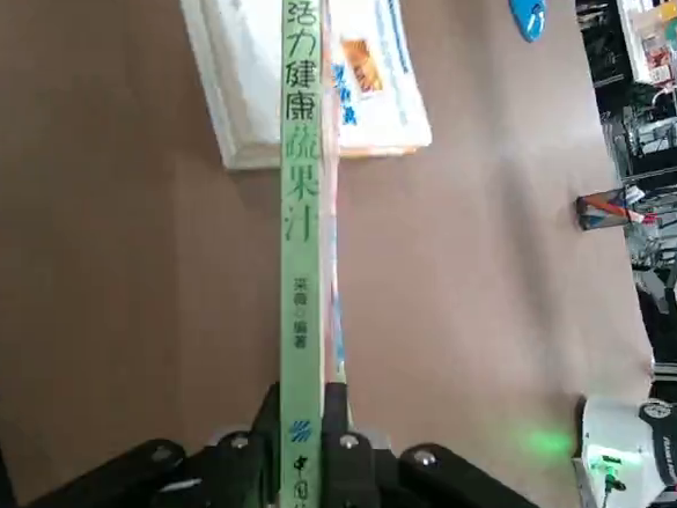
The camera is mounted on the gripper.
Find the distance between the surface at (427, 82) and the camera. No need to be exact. approximately 60cm
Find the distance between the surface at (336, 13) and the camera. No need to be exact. approximately 40cm
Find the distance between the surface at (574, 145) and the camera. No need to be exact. approximately 107cm
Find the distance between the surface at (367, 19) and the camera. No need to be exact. approximately 43cm
